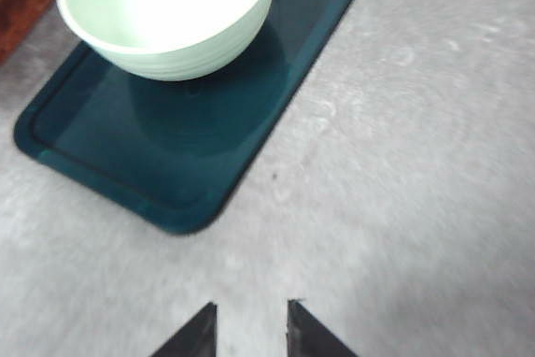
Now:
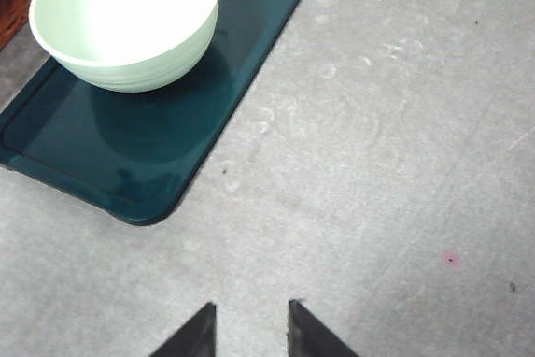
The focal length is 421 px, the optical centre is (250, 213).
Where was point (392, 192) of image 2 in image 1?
[479, 211]
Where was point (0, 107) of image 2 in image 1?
[32, 92]
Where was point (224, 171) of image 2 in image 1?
[274, 176]
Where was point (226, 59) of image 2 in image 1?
[281, 42]
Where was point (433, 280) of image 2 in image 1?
[526, 328]
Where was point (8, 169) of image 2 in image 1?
[39, 164]
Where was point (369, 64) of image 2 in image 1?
[456, 49]
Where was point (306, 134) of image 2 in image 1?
[374, 134]
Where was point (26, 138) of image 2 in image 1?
[58, 129]
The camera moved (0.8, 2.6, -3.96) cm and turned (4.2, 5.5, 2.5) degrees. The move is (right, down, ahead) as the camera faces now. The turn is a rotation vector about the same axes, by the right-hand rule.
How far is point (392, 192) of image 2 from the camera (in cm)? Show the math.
Same point in image 1: (479, 211)
Lens distortion: small
Corrected for the turn = (479, 211) rotated by (-4.2, -5.5, -2.5) degrees = (430, 233)
Shift in y = 233 − 192 = 41 px
Pixels from centre = 233 − 213 = 20 px
Depth = (focal length × move down − pixels from centre × move ahead) ÷ shift = (421 × 2.6 − 20 × (-3.96)) ÷ 41 = (1094.6 − (-79.2)) ÷ 41 = 1173.8 ÷ 41 = 28.6 cm
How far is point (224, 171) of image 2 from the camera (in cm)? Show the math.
Same point in image 1: (274, 176)
Lens distortion: small
Corrected for the turn = (274, 176) rotated by (-4.2, -5.5, -2.5) degrees = (233, 207)
Shift in y = 207 − 171 = 36 px
Pixels from centre = 207 − 213 = -6 px
Depth = (focal length × move down − pixels from centre × move ahead) ÷ shift = (421 × 2.6 − (-6) × (-3.96)) ÷ 36 = (1094.6 − 23.76) ÷ 36 = 1070.84 ÷ 36 = 29.7 cm
